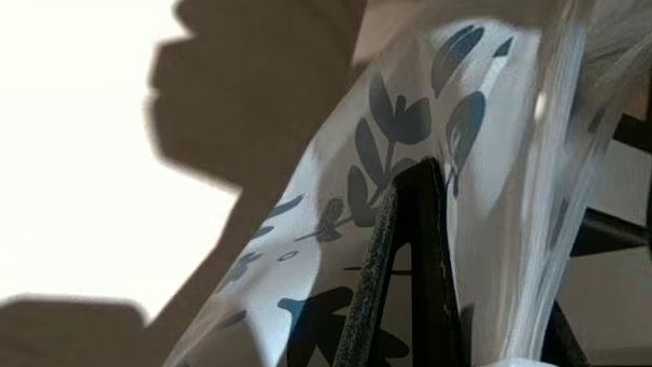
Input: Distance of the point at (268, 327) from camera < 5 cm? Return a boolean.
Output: False
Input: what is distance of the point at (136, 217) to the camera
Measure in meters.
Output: The camera is 0.237 m from the point at (136, 217).
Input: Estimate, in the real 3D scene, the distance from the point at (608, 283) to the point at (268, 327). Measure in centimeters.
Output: That's roughly 24.2 cm.
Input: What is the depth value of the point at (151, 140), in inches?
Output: Estimated at 9.6 in.
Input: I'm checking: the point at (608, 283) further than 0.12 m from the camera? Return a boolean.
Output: True
